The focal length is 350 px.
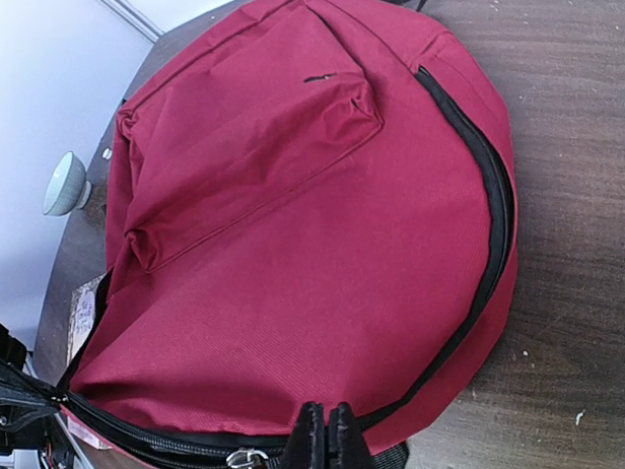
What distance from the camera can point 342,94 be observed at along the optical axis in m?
0.208

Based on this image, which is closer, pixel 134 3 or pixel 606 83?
pixel 606 83

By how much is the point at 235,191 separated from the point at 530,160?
197mm

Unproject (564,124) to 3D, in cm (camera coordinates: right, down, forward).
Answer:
(16.3, -7.1, 17.3)

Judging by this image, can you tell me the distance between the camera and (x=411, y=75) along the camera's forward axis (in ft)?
0.652

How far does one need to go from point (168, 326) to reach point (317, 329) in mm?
88

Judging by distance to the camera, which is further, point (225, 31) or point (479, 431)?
point (225, 31)

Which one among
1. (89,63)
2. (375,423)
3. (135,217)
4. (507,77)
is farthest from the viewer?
(89,63)

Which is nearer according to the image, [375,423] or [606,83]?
[375,423]

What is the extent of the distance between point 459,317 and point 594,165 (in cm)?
13.5

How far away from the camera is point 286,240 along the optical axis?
187 millimetres

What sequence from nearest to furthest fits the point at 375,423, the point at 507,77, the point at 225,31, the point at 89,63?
the point at 375,423
the point at 507,77
the point at 225,31
the point at 89,63

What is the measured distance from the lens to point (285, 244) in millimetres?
186

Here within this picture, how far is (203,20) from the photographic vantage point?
0.510 metres

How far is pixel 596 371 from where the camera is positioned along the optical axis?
12.6 centimetres

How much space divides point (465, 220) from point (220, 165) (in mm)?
162

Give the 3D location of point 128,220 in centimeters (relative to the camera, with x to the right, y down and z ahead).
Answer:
(-14.9, -1.1, 25.2)

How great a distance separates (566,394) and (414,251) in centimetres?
11.6

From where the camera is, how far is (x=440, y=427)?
0.159 m

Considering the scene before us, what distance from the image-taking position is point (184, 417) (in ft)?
0.440

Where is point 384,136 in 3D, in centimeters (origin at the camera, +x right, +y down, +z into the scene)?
(4.2, -5.8, 19.7)

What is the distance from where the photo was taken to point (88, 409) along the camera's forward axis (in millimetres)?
136

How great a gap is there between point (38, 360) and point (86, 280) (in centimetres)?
23.1
